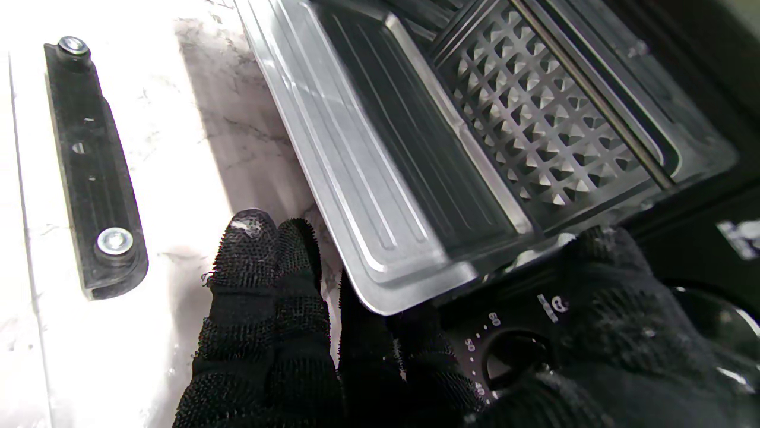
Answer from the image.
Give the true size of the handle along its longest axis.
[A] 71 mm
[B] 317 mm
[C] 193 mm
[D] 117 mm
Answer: [D] 117 mm
